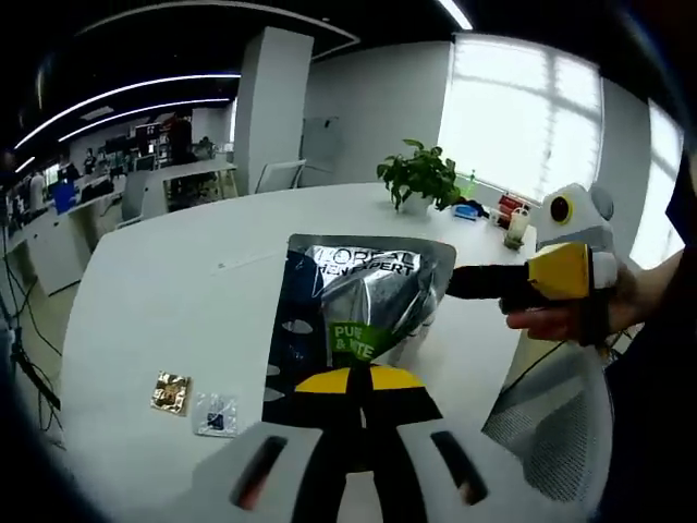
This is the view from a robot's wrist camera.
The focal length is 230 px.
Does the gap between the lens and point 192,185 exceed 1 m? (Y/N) Y
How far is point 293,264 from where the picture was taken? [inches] It's about 5.7 in away.
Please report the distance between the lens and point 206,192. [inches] It's roughly 110.2 in from the lens.
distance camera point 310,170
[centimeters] Estimated at 356.7 cm.
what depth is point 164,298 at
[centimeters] That's 36.3 cm.
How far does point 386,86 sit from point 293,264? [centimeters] Roughly 310.9 cm.
